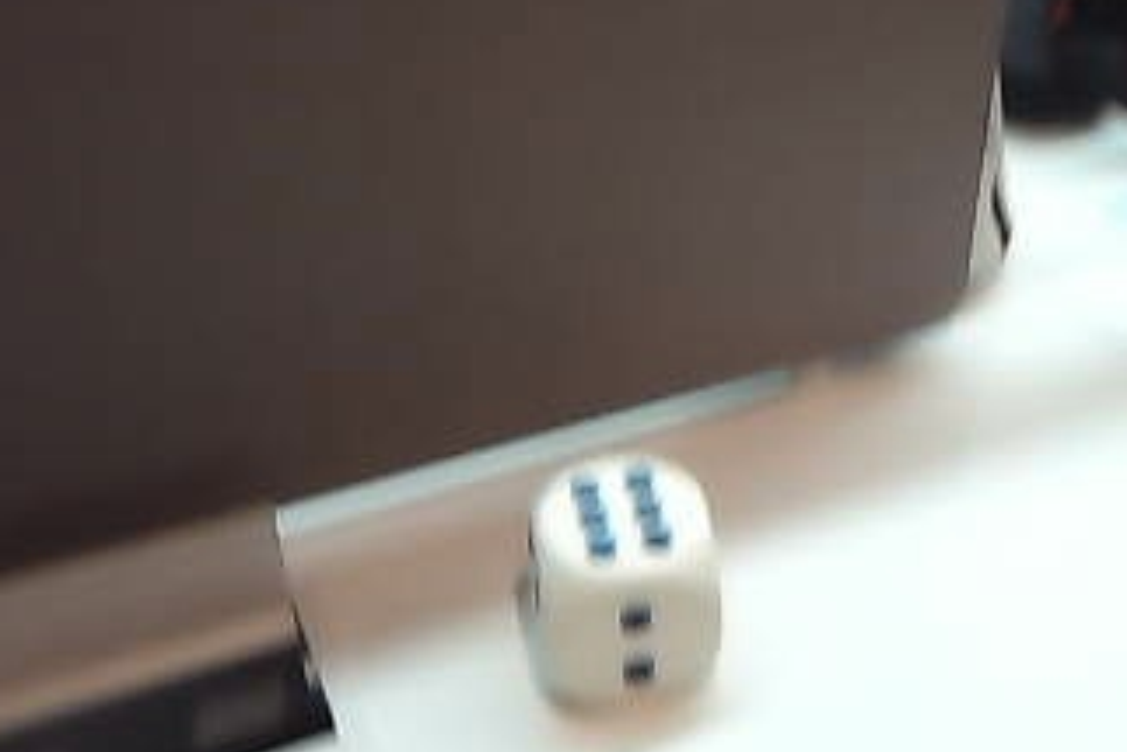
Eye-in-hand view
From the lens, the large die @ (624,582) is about 70.9 centimetres away.
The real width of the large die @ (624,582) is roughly 9.0 centimetres.
